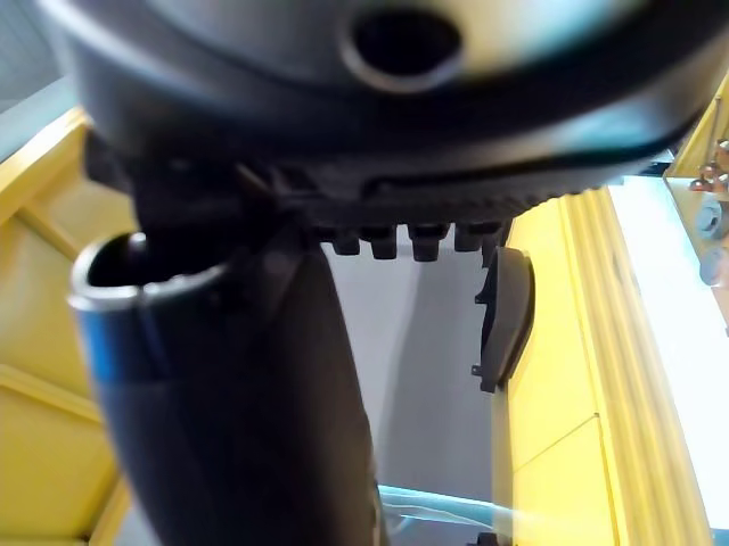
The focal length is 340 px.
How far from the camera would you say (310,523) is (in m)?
0.07

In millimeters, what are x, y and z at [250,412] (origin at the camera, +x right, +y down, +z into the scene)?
(-23, 25, 64)

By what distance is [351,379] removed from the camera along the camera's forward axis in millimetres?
86

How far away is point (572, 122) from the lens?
50 mm

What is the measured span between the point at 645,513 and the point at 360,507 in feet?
0.56

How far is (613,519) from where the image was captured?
165 mm

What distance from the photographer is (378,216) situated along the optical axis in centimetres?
6.6

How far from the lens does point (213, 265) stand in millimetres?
59

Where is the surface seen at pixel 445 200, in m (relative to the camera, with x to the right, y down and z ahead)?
(0.013, -0.014, 0.061)

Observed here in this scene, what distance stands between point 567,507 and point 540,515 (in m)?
0.05

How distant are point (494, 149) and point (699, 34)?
0.03 metres

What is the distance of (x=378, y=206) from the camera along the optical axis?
62 millimetres

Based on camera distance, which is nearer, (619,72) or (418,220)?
(619,72)

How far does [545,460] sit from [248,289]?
0.28 m

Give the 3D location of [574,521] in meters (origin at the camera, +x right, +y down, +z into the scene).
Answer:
(0.118, 0.141, 0.197)

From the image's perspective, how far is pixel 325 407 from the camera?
0.07m

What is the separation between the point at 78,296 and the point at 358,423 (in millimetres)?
66

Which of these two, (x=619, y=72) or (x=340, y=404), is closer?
(x=619, y=72)

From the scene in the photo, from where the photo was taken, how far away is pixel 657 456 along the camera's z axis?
0.17 metres

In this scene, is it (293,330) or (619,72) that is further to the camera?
(293,330)

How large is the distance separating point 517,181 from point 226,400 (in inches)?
2.48
